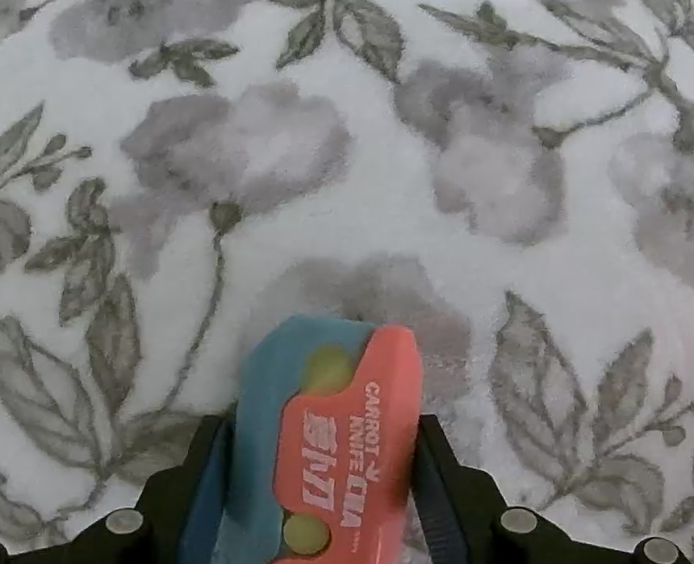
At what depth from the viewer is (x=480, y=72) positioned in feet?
0.48

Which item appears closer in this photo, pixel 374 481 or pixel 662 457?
pixel 374 481

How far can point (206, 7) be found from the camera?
0.495ft

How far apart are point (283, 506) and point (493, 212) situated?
0.315ft

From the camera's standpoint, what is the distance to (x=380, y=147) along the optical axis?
141 millimetres

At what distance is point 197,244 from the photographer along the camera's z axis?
132 millimetres

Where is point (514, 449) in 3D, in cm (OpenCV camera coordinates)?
(4.6, 4.4, 12.3)

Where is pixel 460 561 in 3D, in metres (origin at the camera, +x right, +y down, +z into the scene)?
(0.020, 0.046, 0.072)

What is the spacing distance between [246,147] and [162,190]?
0.03m

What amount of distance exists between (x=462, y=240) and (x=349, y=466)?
0.228 feet

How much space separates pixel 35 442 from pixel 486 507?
12.0 cm

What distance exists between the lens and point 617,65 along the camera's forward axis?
15.2 centimetres

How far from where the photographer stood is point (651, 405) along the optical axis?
0.13m

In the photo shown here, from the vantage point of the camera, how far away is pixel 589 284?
0.440 ft

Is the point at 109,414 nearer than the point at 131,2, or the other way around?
the point at 109,414

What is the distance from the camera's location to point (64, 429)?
11.8cm

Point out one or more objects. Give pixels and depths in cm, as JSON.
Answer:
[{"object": "orange-and-teal carrot knife", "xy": [326, 474], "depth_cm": 9.8}, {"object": "floral cloth", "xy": [237, 71], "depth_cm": 14.5}]

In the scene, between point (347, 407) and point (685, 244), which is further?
point (685, 244)
